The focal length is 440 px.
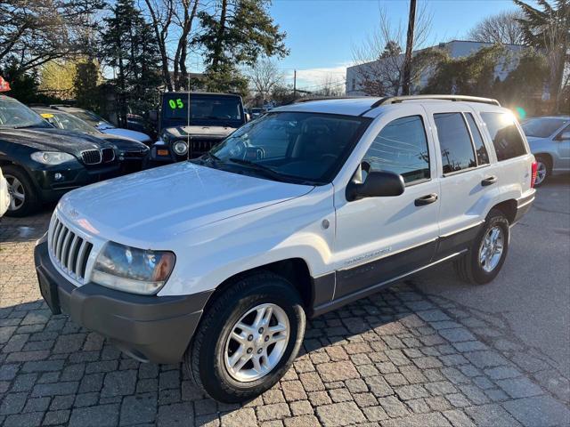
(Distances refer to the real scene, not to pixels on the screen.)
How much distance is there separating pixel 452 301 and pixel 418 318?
0.60 m

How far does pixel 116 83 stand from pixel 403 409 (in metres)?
21.5

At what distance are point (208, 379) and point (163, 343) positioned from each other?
378mm

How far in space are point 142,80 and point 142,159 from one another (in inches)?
531

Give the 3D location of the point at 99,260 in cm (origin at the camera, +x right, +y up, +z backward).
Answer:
(-103, -26, -245)

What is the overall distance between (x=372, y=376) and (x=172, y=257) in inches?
67.4

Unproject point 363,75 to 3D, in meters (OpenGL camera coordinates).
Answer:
(2.91, 5.12, -16.28)

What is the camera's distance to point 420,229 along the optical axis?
366 centimetres

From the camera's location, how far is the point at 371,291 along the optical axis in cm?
343

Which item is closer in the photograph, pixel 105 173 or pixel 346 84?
pixel 105 173

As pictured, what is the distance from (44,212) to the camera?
22.8 feet

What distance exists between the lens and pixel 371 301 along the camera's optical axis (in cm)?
430

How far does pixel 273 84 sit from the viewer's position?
4159cm

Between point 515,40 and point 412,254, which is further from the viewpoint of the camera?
point 515,40

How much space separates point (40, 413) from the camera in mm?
2613

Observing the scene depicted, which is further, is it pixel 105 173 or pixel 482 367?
pixel 105 173

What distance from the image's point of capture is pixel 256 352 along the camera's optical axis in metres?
2.79

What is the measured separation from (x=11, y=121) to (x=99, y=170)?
1685mm

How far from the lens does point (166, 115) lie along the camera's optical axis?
8.87m

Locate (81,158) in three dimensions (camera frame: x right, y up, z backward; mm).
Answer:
(-3042, 819, -6586)

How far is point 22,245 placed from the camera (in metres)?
5.40

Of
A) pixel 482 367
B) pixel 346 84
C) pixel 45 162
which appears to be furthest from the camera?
pixel 346 84

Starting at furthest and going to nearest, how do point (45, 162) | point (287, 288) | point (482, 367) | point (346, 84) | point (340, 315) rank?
point (346, 84)
point (45, 162)
point (340, 315)
point (482, 367)
point (287, 288)
